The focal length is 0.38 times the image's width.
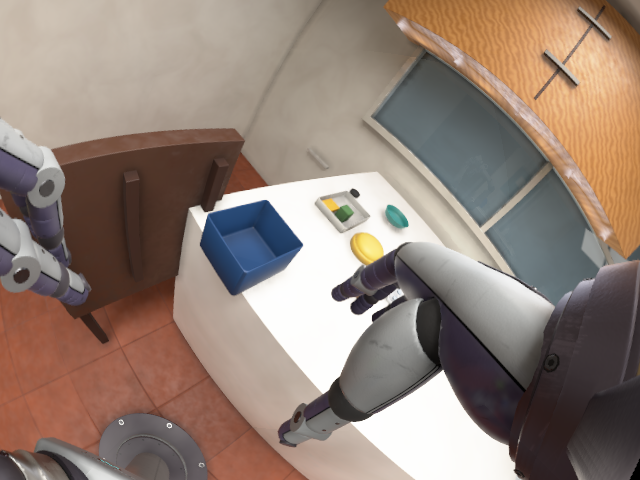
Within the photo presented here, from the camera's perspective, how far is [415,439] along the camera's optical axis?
1.573ft

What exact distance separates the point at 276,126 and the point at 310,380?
7.051ft

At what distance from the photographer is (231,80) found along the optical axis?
1662mm

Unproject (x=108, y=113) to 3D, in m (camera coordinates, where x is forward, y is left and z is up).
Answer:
(1.086, 1.489, 0.891)

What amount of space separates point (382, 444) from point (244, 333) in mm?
465

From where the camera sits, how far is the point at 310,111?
183.1 cm

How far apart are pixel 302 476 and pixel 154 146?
1.602m

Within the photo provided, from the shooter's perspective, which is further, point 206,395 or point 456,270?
point 206,395

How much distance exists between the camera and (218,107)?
1.817m

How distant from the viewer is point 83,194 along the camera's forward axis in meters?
0.301

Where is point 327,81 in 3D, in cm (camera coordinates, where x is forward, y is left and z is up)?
(165.3, -6.0, 125.9)

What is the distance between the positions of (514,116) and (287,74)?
6.032 ft

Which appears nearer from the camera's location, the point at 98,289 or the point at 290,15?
the point at 98,289

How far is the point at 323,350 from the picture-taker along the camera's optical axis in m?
0.546

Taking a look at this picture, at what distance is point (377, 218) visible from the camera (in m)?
1.120

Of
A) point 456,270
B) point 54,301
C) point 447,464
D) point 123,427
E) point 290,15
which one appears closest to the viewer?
point 456,270

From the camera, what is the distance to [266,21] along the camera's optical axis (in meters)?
1.336

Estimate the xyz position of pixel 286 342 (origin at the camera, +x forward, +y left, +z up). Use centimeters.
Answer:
(51.2, 7.5, -23.1)

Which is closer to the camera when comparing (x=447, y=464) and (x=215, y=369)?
(x=447, y=464)

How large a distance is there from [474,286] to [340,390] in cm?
6.8

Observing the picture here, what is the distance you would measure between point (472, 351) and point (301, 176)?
2128 mm

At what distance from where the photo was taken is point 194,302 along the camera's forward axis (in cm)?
78.4

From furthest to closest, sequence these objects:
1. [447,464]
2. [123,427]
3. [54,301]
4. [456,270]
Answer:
[54,301], [123,427], [447,464], [456,270]
